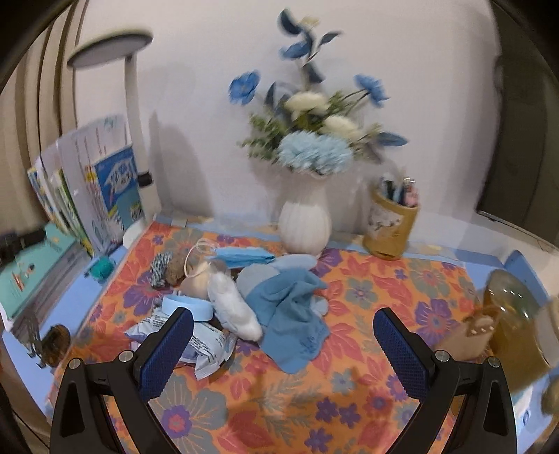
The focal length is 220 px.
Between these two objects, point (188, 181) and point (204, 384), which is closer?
point (204, 384)

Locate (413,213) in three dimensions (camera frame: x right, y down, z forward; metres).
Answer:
(0.240, -0.061, 0.336)

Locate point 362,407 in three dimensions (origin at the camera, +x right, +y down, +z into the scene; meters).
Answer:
(0.097, 0.192, 0.192)

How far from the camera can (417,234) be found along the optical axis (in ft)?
1.48

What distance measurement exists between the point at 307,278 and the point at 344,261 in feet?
0.43

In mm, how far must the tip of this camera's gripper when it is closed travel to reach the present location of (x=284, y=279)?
157

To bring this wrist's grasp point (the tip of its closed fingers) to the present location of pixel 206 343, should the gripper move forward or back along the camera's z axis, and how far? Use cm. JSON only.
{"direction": "forward", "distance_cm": 8.1}

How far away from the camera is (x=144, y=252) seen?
0.37 meters

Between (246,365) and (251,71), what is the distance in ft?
1.55

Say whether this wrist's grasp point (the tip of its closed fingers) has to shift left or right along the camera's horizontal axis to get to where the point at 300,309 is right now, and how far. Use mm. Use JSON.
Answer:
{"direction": "right", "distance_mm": 22}

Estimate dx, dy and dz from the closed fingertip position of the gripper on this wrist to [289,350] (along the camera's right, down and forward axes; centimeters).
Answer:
(0.9, 8.8, 11.1)

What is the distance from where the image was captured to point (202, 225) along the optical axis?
456 millimetres

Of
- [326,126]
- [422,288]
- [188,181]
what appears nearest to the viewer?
[326,126]

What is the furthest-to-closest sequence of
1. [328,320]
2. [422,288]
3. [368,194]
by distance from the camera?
[368,194] > [422,288] > [328,320]

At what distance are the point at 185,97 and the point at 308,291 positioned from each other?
43.6 centimetres

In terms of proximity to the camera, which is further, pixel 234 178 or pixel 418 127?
pixel 234 178

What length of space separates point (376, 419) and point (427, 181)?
1.456 feet

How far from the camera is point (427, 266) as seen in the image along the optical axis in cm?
37.8

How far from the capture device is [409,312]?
0.984 ft

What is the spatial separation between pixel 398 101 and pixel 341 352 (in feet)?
1.42

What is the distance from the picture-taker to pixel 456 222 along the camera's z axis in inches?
16.07

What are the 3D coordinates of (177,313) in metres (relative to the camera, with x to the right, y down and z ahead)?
(-0.052, 0.033, 0.096)

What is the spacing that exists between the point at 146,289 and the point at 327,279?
313mm

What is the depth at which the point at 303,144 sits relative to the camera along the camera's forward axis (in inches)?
10.27

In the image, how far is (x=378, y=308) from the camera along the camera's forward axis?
1.017 feet

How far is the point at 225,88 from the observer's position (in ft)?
1.05
